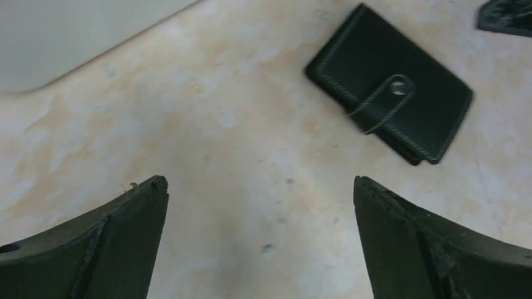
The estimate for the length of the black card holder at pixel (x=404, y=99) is 10.6 centimeters.
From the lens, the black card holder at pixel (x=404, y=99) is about 22.4 centimeters away.
